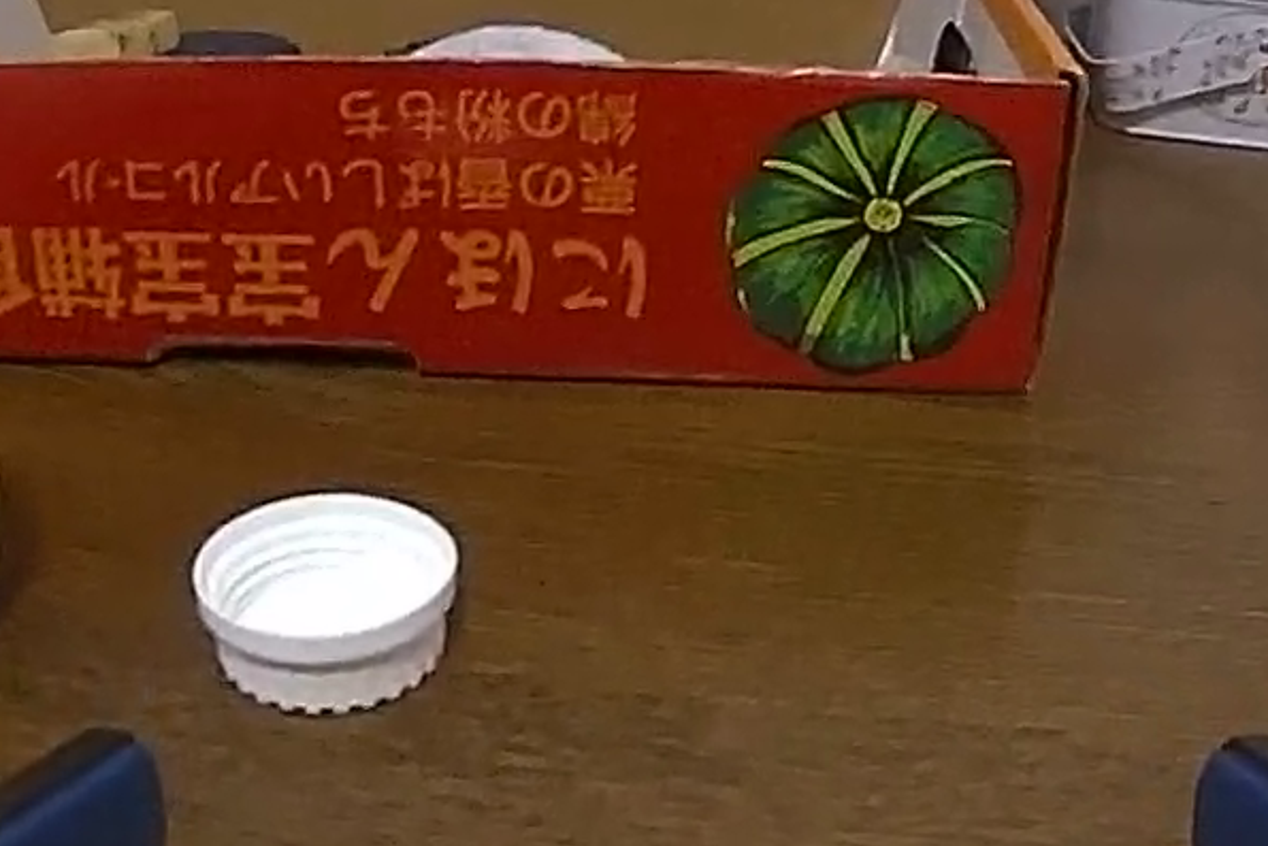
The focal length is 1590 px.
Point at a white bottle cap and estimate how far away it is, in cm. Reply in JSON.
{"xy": [331, 591], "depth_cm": 23.5}
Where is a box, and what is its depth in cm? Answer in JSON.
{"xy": [815, 177], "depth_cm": 30.9}
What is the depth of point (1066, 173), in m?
0.310
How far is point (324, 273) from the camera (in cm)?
32.1
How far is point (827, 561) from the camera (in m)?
0.277
